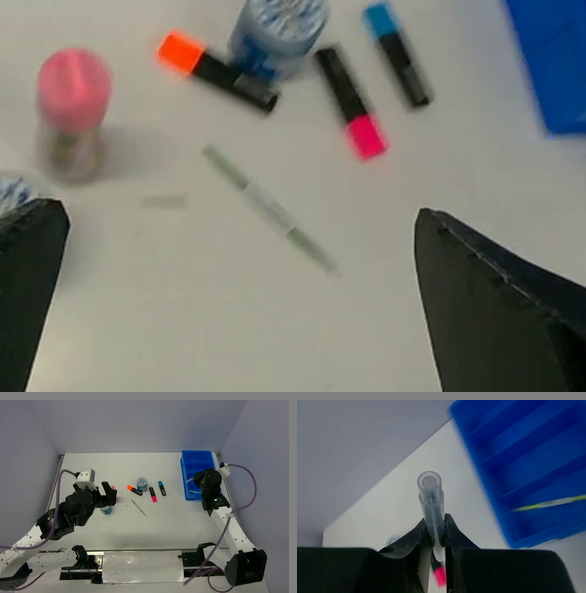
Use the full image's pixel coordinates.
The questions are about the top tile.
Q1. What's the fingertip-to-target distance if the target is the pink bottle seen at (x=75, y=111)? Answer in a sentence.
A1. The Euclidean distance from the gripper fingertips to the pink bottle seen at (x=75, y=111) is 9.5 inches.

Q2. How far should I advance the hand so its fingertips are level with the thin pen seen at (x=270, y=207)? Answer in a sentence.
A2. Along the tool axis, the thin pen seen at (x=270, y=207) sits beyond the tool tip by 8.1 inches.

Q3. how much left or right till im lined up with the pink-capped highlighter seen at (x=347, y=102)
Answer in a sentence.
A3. Lining my fingers up with the pink-capped highlighter seen at (x=347, y=102) takes a sideways move of 3.0 inches right.

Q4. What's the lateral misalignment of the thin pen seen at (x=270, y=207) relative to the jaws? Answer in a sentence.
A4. Laterally, the thin pen seen at (x=270, y=207) lies away from the gripper tips by 0.4 inches right.

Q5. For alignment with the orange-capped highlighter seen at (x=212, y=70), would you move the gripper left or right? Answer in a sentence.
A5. The orange-capped highlighter seen at (x=212, y=70) lies to the gripper's left.

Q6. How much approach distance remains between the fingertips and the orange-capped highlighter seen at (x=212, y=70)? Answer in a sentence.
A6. Only counting the approach direction, the orange-capped highlighter seen at (x=212, y=70) is forward of the fingertip plane by 11.8 inches.

